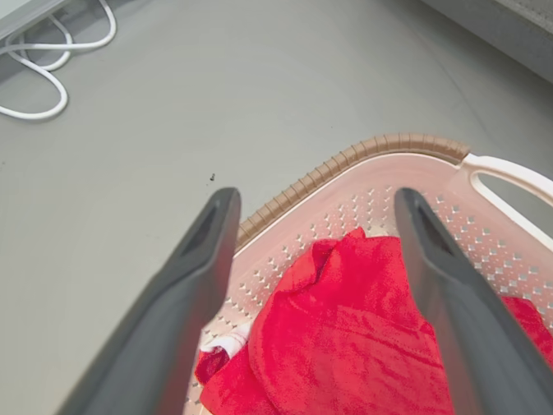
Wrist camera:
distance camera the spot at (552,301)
25 cm.
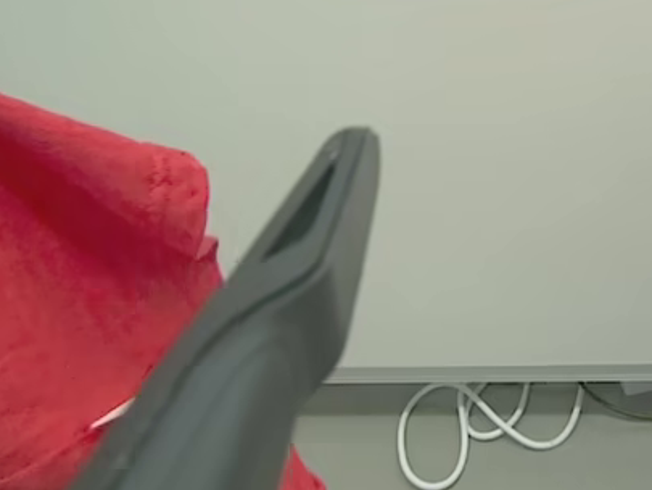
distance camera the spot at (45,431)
22 cm.
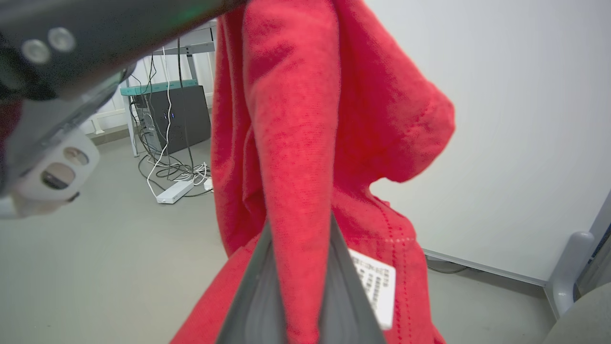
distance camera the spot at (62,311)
65 cm.
